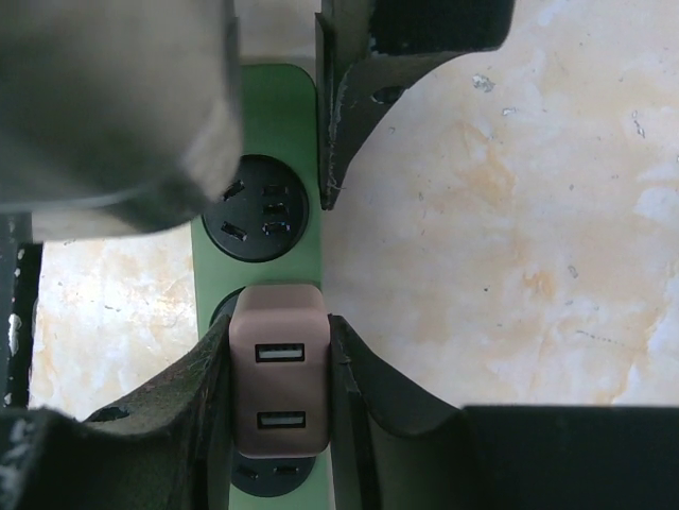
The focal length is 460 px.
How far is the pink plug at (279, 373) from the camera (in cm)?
12.3
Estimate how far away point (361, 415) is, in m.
0.07
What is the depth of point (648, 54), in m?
0.17
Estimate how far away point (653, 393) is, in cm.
19.7
